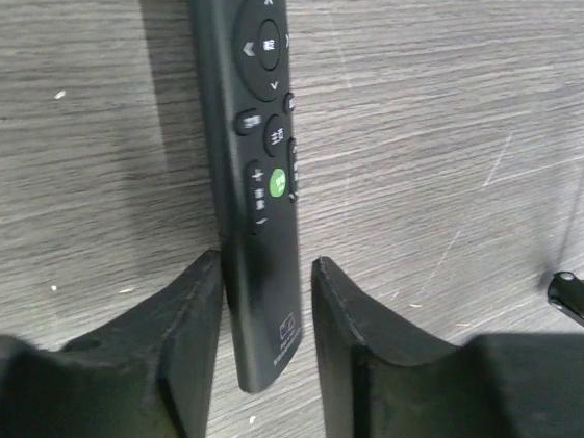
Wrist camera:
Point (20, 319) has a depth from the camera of 133 mm.
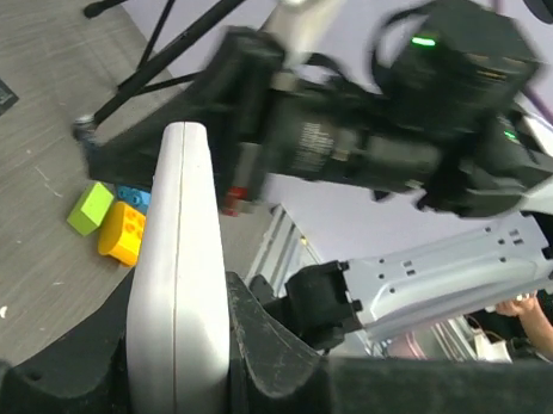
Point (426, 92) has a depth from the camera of 288 mm.
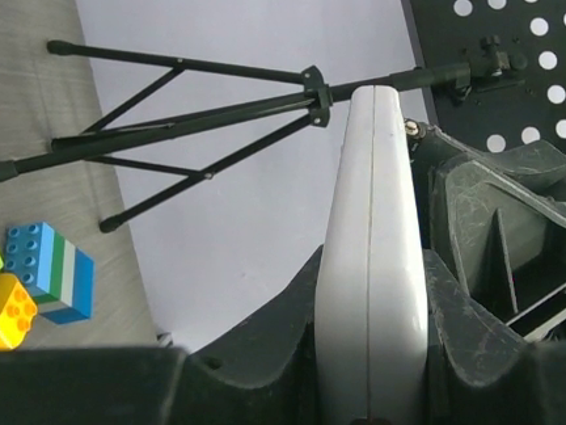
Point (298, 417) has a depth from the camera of 86 mm.
